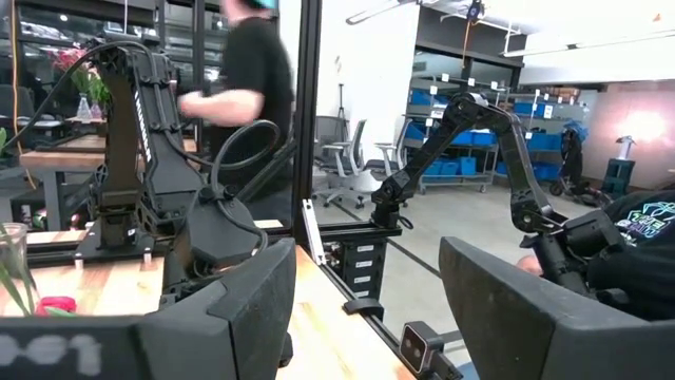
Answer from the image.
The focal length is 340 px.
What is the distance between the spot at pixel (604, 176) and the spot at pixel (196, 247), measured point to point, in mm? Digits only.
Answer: 6011
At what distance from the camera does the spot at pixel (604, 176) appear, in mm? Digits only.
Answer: 4835
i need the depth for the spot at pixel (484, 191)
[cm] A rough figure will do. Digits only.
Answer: 552
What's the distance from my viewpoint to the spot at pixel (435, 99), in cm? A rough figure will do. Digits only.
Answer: 480
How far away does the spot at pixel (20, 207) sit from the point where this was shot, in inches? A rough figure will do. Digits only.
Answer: 79
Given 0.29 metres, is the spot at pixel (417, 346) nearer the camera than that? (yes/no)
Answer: no
